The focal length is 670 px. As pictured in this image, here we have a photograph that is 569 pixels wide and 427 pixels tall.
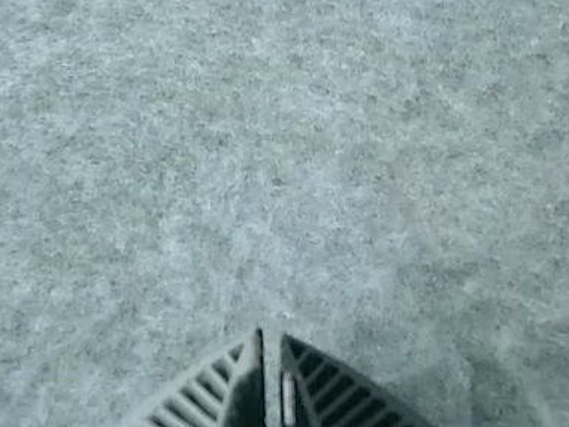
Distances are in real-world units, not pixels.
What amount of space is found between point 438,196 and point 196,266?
7.7 cm

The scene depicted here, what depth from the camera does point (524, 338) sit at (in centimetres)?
18.8

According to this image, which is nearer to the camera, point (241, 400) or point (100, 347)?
point (241, 400)

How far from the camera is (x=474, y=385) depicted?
181 mm

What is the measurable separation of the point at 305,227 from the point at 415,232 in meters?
0.03

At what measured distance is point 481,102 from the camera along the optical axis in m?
0.23

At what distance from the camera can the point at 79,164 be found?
7.93 inches

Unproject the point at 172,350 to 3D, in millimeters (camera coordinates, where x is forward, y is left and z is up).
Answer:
(179, 29, -36)

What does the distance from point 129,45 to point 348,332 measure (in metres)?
0.12

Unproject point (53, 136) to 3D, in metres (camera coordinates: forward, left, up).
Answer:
(0.205, 0.067, 0.022)

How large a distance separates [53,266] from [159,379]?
0.145 feet

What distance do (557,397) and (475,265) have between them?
0.145ft

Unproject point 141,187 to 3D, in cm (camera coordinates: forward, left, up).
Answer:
(19.9, 4.1, 0.7)

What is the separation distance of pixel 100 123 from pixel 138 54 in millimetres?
28

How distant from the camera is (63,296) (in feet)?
0.61

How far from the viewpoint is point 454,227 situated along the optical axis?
20.3 cm

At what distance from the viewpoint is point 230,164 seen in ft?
0.67

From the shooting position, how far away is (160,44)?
8.77 inches

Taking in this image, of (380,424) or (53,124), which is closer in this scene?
(380,424)

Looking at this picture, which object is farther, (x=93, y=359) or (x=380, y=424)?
(x=93, y=359)

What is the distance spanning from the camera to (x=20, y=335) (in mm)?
180
